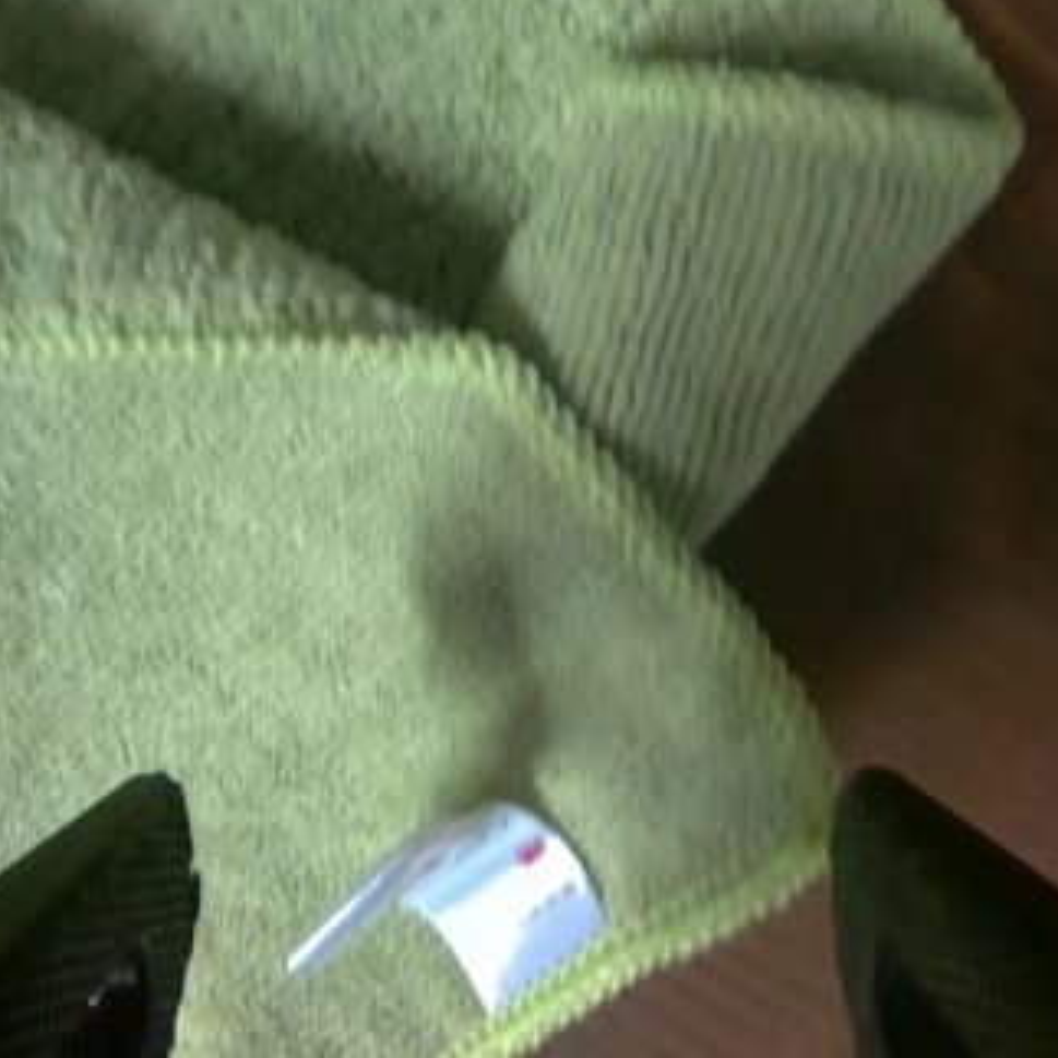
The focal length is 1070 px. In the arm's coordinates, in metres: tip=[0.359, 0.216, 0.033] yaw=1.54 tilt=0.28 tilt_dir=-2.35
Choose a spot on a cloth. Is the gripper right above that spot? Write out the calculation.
Cloth: at (191, 273)
Going straight down, the gripper lands at: (553, 700)
Gap right in the picture ≈ -0.038 m
Gap up in the picture ≈ 0.049 m
Picture right, in the arm's axes = (cos(yaw), sin(yaw)) = (cos(1.54), sin(1.54)) = (0.031, 1.000)
Picture up, in the arm's axes = (-sin(yaw), cos(yaw)) = (-1.000, 0.031)
Move = gap right × picture right + gap up × picture up = -0.038 × (0.031, 1.000) + 0.049 × (-1.000, 0.031) = (-0.050, -0.036) m
New position = tip + move = (0.359, 0.216) + (-0.050, -0.036) = (0.309, 0.180) m
Length of the move = √((-0.050)² + (-0.036)²) = 0.062 m
Lined up (within 0.02 m)? 0.062 ≥ 0.02, so no
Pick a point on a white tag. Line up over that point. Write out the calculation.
White tag: at (483, 876)
Going straight down, the gripper lands at: (553, 700)
Gap right in the picture ≈ -0.008 m
Gap up in the picture ≈ -0.024 m
Picture right, in the arm's axes = (cos(yaw), sin(yaw)) = (cos(1.54), sin(1.54)) = (0.031, 1.000)
Picture up, in the arm's axes = (-sin(yaw), cos(yaw)) = (-1.000, 0.031)
Move = gap right × picture right + gap up × picture up = -0.008 × (0.031, 1.000) + (-0.024) × (-1.000, 0.031) = (0.024, -0.009) m
New position = tip + move = (0.359, 0.216) + (0.024, -0.009) = (0.383, 0.207) m
Length of the move = √(0.024² + (-0.009)²) = 0.026 m
Already lined up (within 0.02 m)? 0.026 ≥ 0.02, so no
